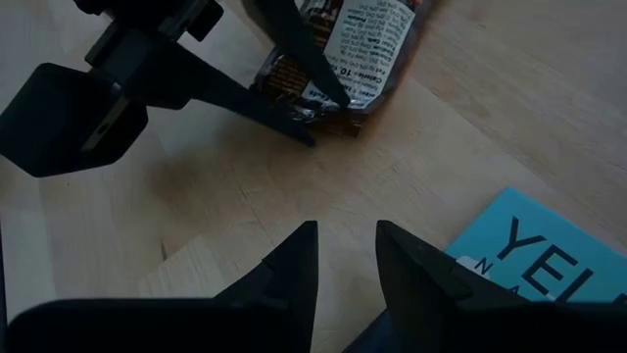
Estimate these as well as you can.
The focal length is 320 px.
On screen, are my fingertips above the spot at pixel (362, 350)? yes
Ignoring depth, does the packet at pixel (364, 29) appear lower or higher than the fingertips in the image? higher
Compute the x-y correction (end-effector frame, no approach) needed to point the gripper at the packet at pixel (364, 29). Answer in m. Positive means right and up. (+0.01, +0.07)
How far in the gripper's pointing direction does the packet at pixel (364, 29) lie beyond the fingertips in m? 0.08
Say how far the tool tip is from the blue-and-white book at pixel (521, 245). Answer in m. 0.06
